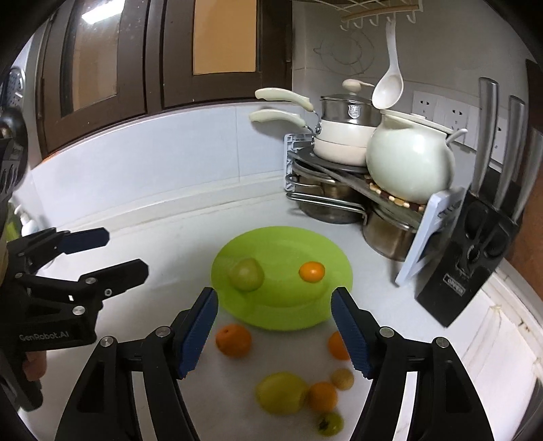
Operator: Placing ten identical items end to end, which would make the shorter row: ten of the green plate located at (285, 304) or the small orange located at (232, 339)?
Robot: the small orange
Operator: Pulling a string tight with the small orange located at (232, 339) as the anchor and the round orange fruit located at (336, 346) as the far end, which way does it stretch in the image, left or right?
Robot: right
Operator: Placing ten identical items end to end, which would make the shorter row: ten of the small orange located at (232, 339) or the green plate located at (285, 304)?
Robot: the small orange
